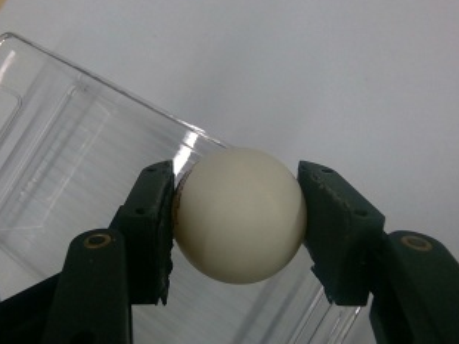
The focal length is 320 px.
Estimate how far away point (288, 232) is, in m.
0.086
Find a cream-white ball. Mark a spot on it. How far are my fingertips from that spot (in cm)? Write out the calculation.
Where the fingertips would meet: at (235, 188), depth ≈ 11.4 cm
Cream-white ball: at (239, 214), depth ≈ 8.3 cm
Forward = object depth - fingertip depth = 8.3 - 11.4 = -3.1 cm
Right of the fingertips ≈ -0.1 cm
Down from the fingertips ≈ 0.5 cm
Distance = √(forward² + right² + down²) = √((-3.1)² + (-0.1)² + 0.5²) = 3.1 cm
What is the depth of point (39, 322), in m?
0.062
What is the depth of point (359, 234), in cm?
7.1
